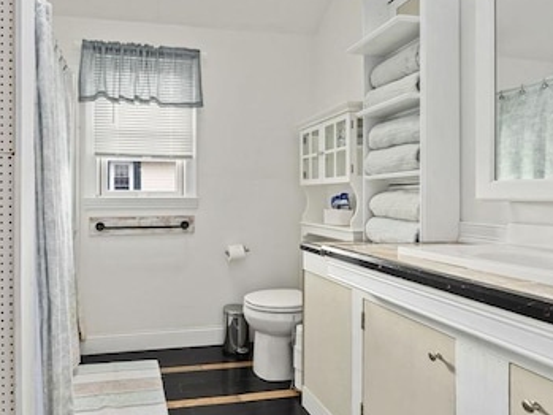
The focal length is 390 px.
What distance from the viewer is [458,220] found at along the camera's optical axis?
1891 mm

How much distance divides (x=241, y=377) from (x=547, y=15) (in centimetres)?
222

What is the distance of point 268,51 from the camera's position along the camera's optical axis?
2976 millimetres

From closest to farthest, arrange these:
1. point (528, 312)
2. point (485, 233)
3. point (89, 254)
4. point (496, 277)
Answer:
1. point (528, 312)
2. point (496, 277)
3. point (485, 233)
4. point (89, 254)

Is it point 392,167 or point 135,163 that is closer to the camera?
point 392,167

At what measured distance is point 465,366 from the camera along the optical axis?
1219mm

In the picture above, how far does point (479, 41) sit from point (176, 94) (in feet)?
5.88

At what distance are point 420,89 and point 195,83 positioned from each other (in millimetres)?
1539

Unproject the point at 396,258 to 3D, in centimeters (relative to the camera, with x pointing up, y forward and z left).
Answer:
(-18, 151, -40)

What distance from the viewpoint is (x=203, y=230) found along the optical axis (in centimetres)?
284

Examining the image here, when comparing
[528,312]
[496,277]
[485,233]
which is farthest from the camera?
[485,233]

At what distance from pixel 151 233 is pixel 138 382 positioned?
98 cm

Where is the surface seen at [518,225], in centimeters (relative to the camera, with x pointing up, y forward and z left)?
(-6, 166, -85)

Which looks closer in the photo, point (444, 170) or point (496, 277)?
point (496, 277)

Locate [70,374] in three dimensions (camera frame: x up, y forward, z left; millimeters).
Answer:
(-769, 1652, 950)

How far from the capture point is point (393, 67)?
6.68 ft

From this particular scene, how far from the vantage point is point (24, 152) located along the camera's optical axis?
1126 millimetres

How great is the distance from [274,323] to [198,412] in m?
0.64

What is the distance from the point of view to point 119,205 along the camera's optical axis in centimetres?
260

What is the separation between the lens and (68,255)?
73.6 inches

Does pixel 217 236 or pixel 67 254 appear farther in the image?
pixel 217 236

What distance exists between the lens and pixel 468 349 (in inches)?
47.7

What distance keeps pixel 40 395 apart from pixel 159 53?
222cm
